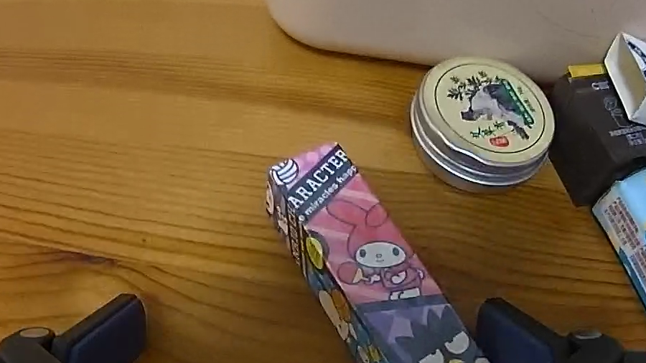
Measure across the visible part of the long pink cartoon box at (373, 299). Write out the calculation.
True size ≈ 3.1 cm
Edges: (334, 326), (424, 266)
Size in pixels = √((424 − 334)² + (326 − 266)²) = 108 px
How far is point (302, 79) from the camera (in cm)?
21.7
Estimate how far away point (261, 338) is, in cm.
15.4
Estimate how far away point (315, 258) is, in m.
0.150
